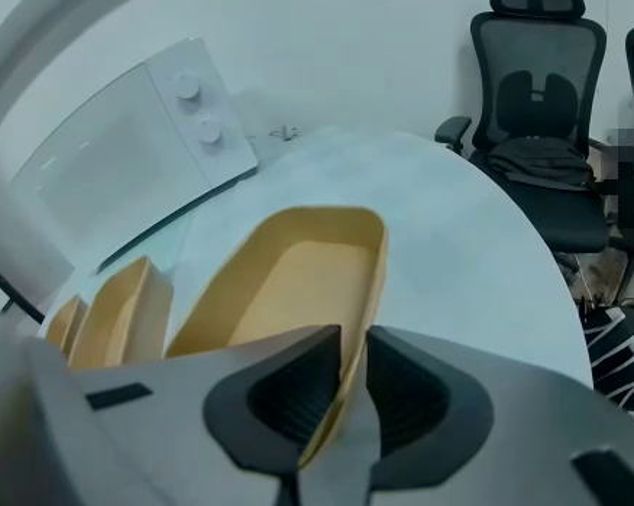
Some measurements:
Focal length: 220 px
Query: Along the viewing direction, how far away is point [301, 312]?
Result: I'd say 16.1 cm.
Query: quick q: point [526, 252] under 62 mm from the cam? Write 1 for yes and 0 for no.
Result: 0
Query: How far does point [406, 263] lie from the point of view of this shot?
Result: About 16.1 cm from the camera.
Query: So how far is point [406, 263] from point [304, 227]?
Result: It's about 8.8 cm.
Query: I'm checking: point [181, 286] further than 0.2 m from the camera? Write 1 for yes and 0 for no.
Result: 1
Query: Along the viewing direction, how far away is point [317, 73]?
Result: Approximately 55.9 cm.
